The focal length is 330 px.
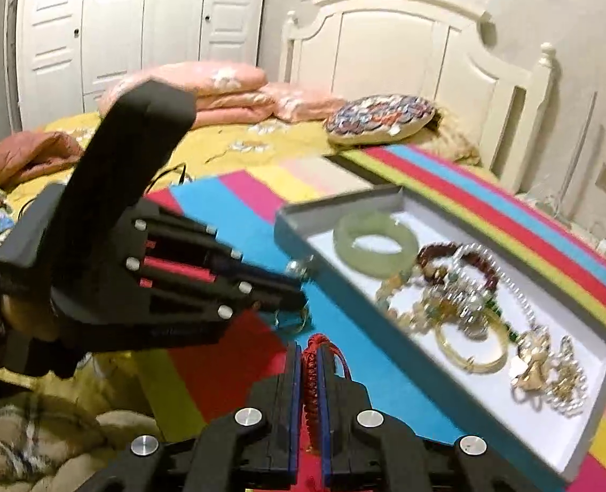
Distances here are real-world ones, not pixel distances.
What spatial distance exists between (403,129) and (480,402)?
904mm

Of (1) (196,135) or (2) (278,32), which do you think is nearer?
(1) (196,135)

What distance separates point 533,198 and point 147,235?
46.83 inches

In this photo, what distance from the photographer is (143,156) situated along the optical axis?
9.7 cm

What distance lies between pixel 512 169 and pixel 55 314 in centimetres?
125.9

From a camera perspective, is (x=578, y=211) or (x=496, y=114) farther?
(x=496, y=114)

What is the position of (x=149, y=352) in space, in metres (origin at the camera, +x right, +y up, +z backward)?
(-0.098, -0.066, -0.186)

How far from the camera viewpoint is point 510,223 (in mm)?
392

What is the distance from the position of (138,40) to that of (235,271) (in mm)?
2222

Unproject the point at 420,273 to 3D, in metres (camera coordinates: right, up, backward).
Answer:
(0.097, -0.022, -0.259)

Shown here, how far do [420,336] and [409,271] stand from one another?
0.065 metres

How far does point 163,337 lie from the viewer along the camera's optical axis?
0.409 ft

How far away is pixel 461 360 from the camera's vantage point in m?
0.189

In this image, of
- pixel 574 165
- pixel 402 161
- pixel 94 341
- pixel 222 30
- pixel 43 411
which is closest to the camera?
pixel 94 341

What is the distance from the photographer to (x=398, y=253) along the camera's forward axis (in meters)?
0.260

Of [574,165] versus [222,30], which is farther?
[222,30]

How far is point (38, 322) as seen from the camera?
0.110 meters

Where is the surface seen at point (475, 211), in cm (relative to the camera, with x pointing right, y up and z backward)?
(23.5, 5.1, -40.6)

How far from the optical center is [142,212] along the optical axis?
186mm

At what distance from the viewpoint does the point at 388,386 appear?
180 mm

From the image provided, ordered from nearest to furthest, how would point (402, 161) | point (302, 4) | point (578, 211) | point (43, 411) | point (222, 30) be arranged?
point (43, 411)
point (402, 161)
point (578, 211)
point (302, 4)
point (222, 30)

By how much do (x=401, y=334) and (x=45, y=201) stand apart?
214mm

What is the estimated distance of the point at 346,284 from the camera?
216 mm
